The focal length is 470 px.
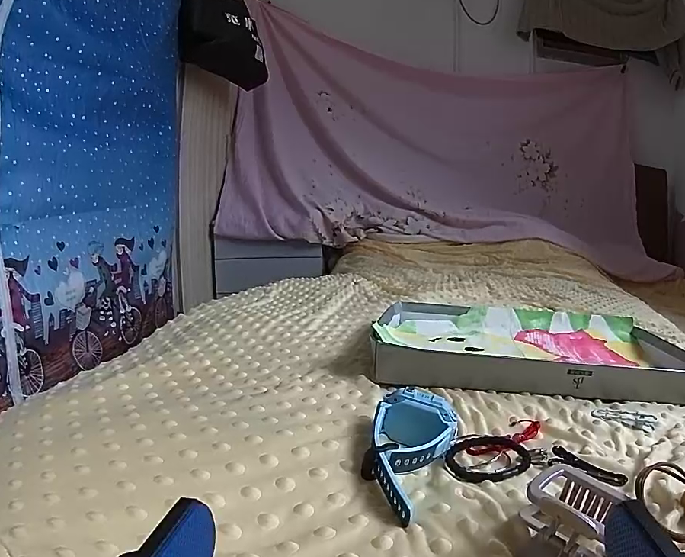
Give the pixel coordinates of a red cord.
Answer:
(528, 432)

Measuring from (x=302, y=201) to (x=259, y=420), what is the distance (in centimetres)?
141.2

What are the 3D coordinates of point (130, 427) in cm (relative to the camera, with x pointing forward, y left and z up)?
(28.3, 14.6, -9.2)

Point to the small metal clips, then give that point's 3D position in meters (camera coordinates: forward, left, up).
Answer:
(625, 419), at (0.321, -0.231, -0.108)

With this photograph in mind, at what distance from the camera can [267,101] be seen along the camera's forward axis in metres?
1.859

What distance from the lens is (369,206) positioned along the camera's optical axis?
1.728m

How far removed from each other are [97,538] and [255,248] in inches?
60.91

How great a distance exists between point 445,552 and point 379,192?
1.628 m

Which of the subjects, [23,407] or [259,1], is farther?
[259,1]

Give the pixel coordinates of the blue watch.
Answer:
(410, 447)

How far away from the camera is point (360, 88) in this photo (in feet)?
6.379

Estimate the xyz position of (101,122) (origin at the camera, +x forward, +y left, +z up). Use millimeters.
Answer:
(979, 579, 393)

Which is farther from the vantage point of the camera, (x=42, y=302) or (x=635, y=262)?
(x=635, y=262)

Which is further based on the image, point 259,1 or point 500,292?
point 259,1

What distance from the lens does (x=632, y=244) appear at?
1.749 meters

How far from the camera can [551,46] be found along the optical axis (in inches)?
72.41

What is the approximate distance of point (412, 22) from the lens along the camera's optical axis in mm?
1952

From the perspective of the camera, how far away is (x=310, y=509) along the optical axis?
235 millimetres

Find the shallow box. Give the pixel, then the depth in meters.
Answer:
[543, 368], 0.369 meters

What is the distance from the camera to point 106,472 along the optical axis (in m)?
0.228

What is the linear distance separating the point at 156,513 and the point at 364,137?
72.36 inches
